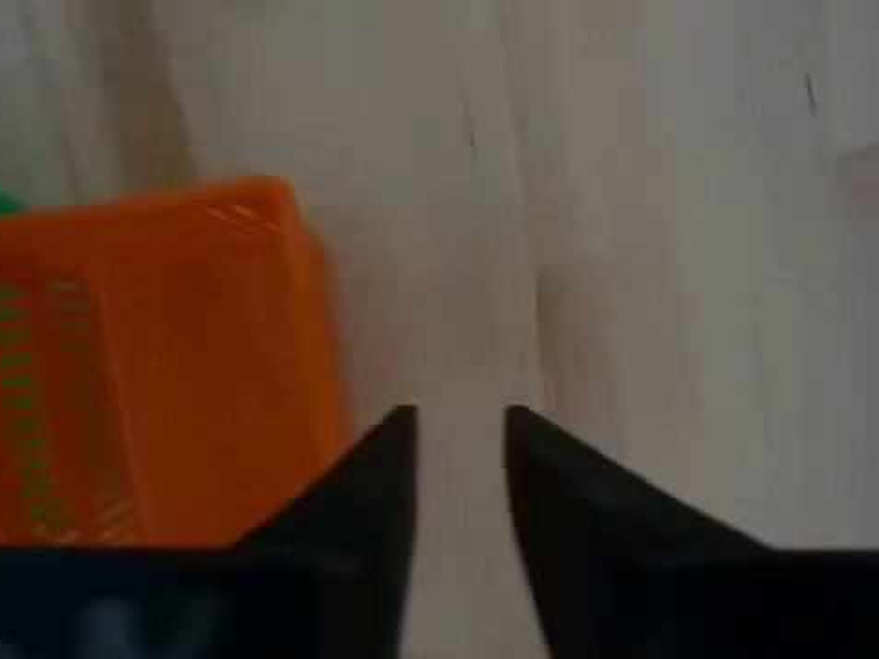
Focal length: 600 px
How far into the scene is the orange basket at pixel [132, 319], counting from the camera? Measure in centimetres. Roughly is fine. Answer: 21 cm
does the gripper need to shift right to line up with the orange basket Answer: No
